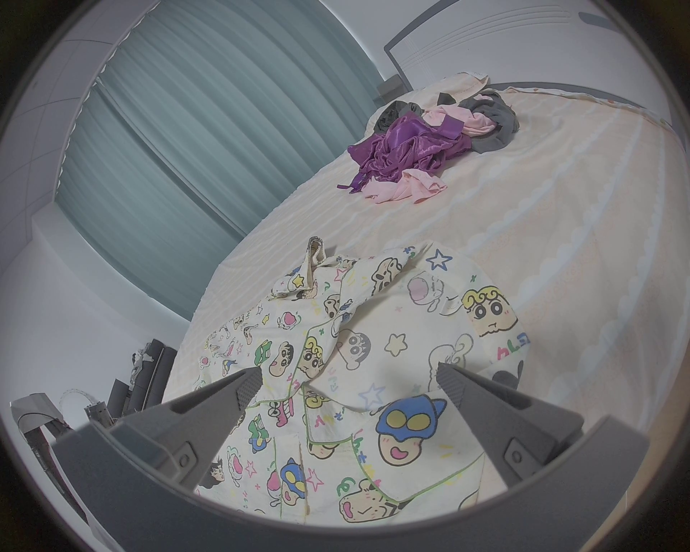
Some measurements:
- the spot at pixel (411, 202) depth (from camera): 11.4 inches.
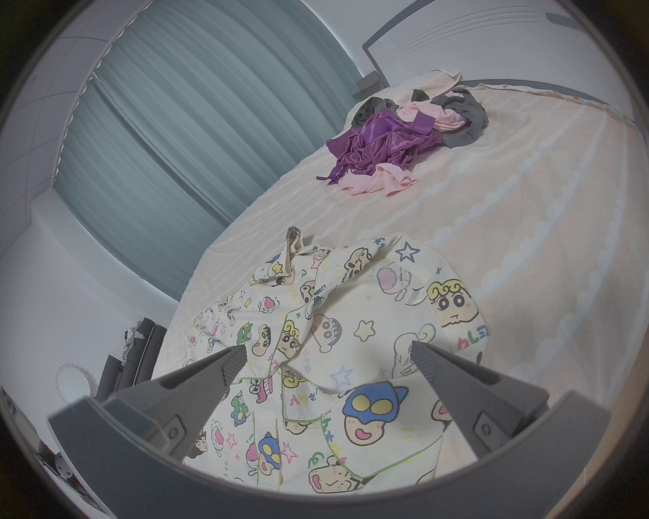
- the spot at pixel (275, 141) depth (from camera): 48.2 inches.
